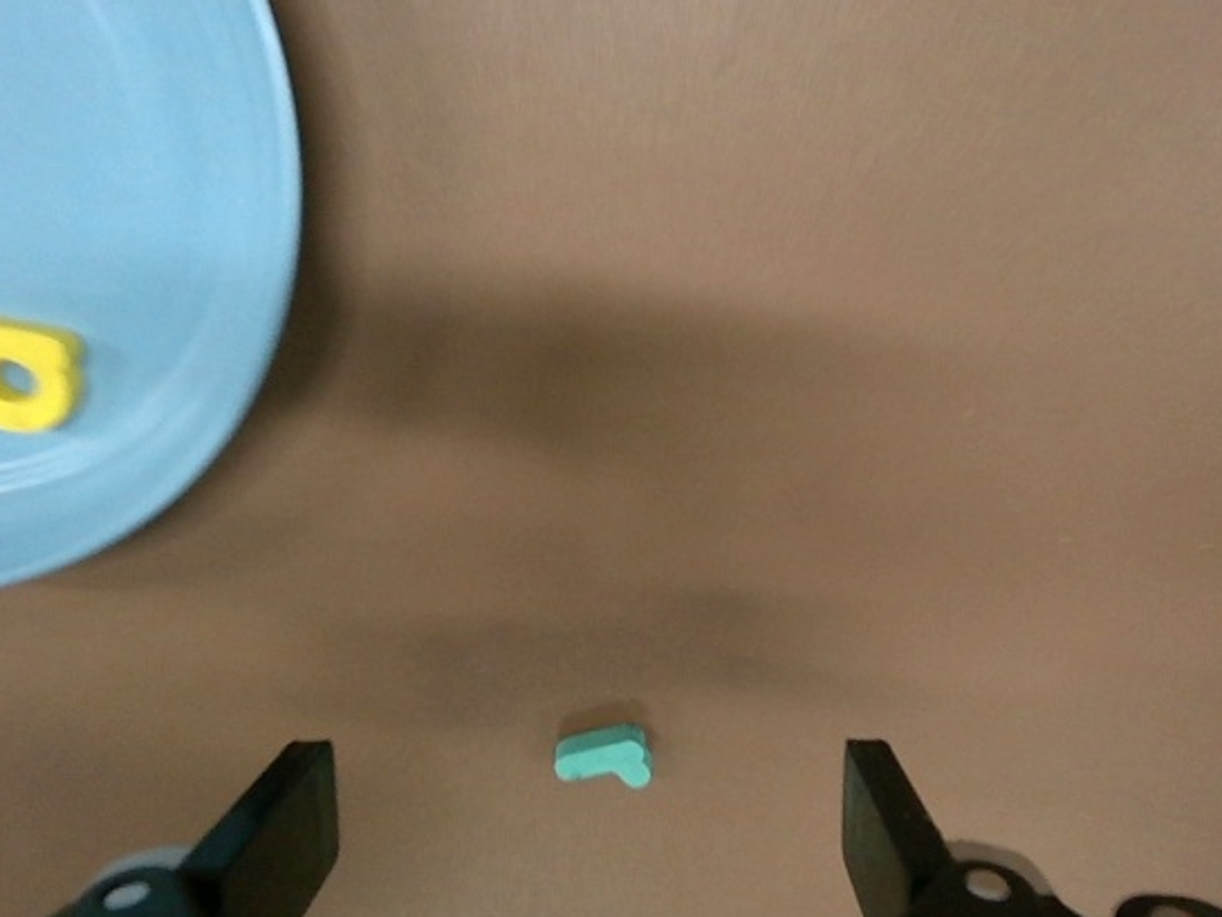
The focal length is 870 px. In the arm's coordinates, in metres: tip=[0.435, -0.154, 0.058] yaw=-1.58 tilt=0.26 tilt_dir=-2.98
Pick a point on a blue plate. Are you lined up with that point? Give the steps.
Blue plate: at (113, 146)
Going straight down, the gripper lands at: (593, 581)
Offset right in the picture ≈ -0.098 m
Offset up in the picture ≈ 0.111 m
Picture right, in the arm's axes = (cos(yaw), sin(yaw)) = (cos(-1.58), sin(-1.58)) = (-0.009, -1.000)
Picture up, in the arm's axes = (-sin(yaw), cos(yaw)) = (1.000, -0.009)
Move = offset right × picture right + offset up × picture up = -0.098 × (-0.009, -1.000) + 0.111 × (1.000, -0.009) = (0.112, 0.097) m
Goal = tip + move = (0.435, -0.154) + (0.112, 0.097) = (0.547, -0.057) m
Length of the move = √(0.112² + 0.097²) = 0.148 m
Lined up (within 0.02 m)? 0.148 ≥ 0.02, so no
